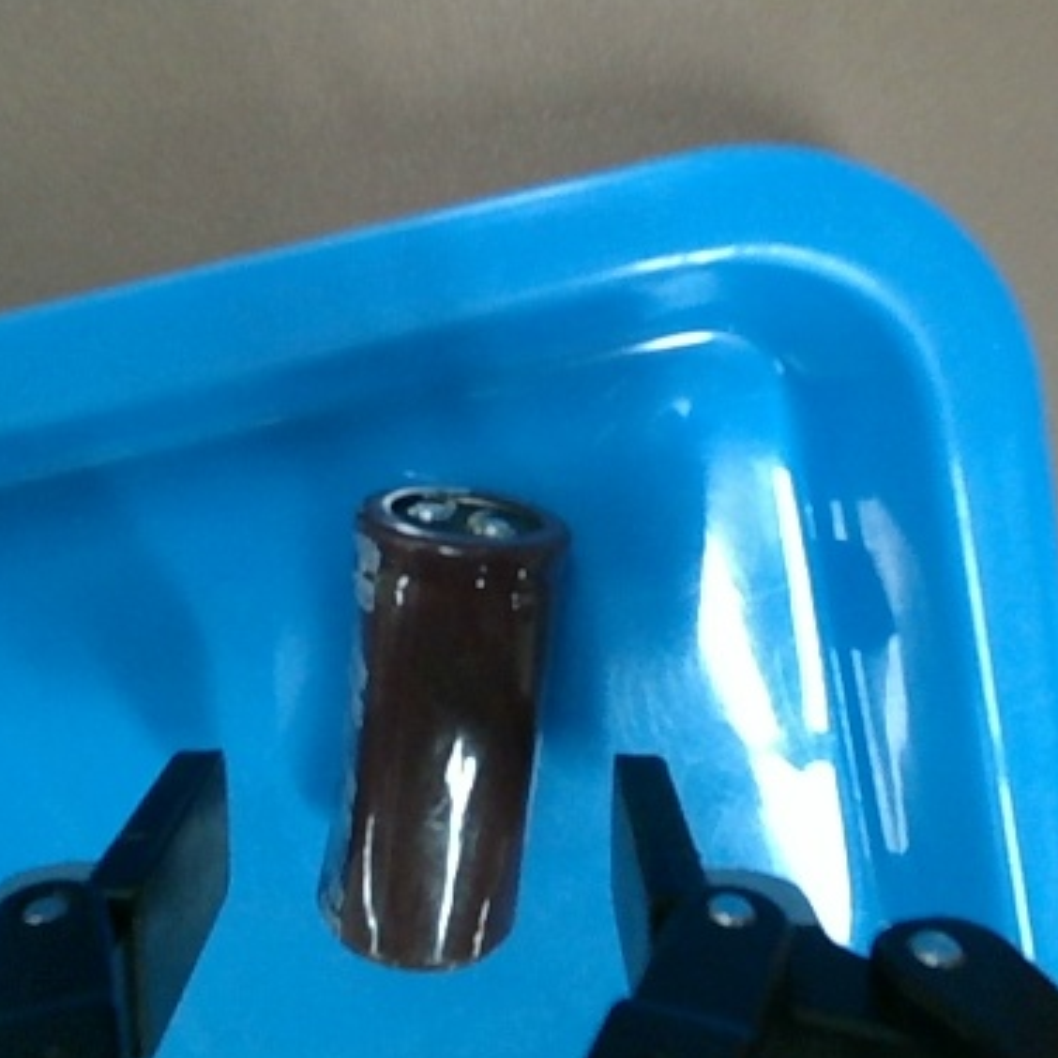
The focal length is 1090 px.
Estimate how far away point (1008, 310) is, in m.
0.13
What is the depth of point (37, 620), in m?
0.17
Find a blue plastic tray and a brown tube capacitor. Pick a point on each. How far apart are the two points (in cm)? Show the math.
Blue plastic tray: at (901, 353), depth ≈ 13.4 cm
Brown tube capacitor: at (445, 727), depth ≈ 13.8 cm
Offset across the image ≈ 7.3 cm
Depth offset = 13.8 - 13.4 = 0.4 cm
Total distance = √(offset across the image² + depth offset²) = √(7.3² + 0.4²) = 7.3 cm
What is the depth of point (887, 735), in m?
0.16
